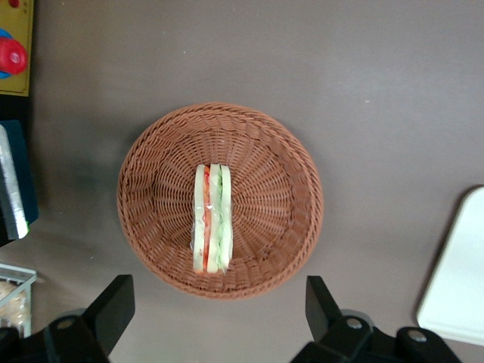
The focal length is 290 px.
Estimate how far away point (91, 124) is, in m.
0.445
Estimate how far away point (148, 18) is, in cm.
40.2
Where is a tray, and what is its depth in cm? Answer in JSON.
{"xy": [457, 273], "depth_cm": 46.2}
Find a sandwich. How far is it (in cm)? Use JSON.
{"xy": [210, 219], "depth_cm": 38.7}
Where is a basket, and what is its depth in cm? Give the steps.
Location: (280, 167)
Endpoints: (117, 201), (322, 201)
Size in pixels = 322 - 117 = 205 px
Actual size ≈ 29.1 cm
Depth = focal length * actual size / size in pixels = 290 * 29.1 / 205 = 41.2 cm
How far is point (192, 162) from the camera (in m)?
0.440
